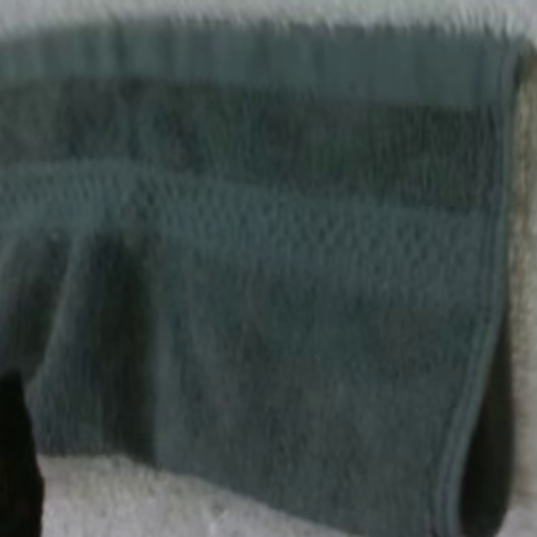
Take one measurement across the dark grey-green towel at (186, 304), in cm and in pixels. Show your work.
True span: about 15.0 cm
Edges: (181, 471), (197, 24)
Span in pixels = sqrt((197 - 181)^2 + (471 - 24)^2) = 447 px
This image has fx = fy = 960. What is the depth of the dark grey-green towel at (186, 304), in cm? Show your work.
Depth = focal length * true span / span in pixels = 960 * 15.0 / 447 = 32.2 cm
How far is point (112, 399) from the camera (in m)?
0.339
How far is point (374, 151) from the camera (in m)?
0.277
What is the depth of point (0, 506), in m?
0.090
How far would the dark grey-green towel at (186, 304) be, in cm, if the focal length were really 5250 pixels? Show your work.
Depth = focal length * true span / span in pixels = 5250 * 15.0 / 447 = 176.2 cm
